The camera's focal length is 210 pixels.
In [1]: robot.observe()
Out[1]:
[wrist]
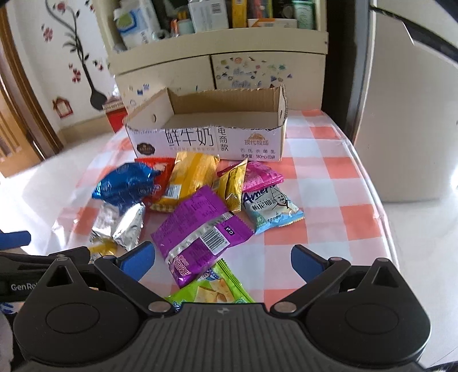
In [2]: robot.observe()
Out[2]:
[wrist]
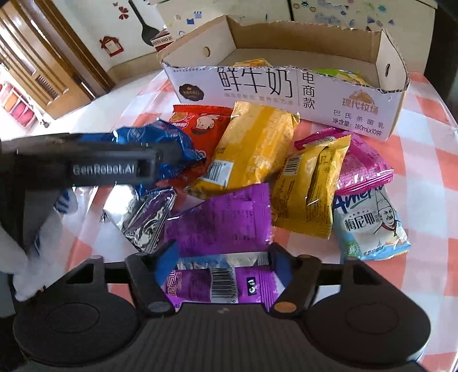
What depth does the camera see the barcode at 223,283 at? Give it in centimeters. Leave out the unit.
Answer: 12.1
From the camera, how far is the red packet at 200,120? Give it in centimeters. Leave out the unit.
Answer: 22.5
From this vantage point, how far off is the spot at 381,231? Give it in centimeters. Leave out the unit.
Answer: 12.6
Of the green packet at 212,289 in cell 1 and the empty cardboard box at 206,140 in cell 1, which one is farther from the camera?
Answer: empty cardboard box
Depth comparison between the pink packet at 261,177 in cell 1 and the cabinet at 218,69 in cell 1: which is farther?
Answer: cabinet
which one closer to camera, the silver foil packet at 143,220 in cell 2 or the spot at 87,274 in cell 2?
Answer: spot at 87,274 in cell 2
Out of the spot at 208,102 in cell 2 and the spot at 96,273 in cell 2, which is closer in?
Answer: spot at 96,273 in cell 2
